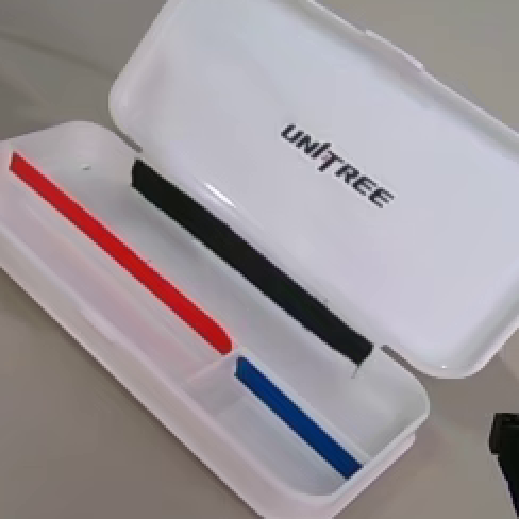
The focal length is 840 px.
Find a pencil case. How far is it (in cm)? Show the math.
Location: (315, 230)
Opposite edges: (113, 373), (415, 61)
Size in pixels = sqrt((415 - 113)^2 + (373 - 61)^2) = 434 px
Real size: about 14.3 cm
Distance = focal length * real size / size in pixels = 840 * 14.3 / 434 = 27.7 cm
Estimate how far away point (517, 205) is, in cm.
25.8
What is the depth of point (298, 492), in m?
0.26
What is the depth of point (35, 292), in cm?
31.2
